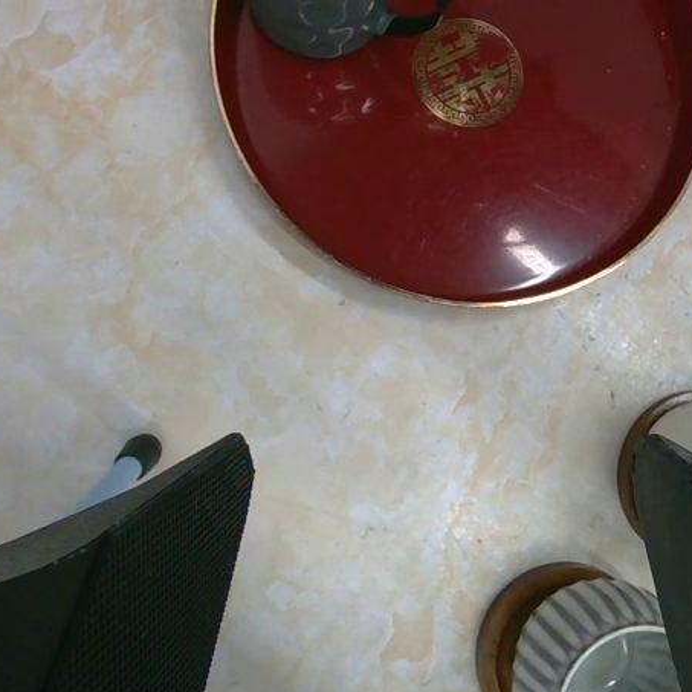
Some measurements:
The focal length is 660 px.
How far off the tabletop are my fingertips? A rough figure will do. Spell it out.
Twenty-five centimetres
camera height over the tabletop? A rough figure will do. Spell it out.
Thirty-nine centimetres
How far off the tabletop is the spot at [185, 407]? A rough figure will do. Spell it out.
Zero centimetres
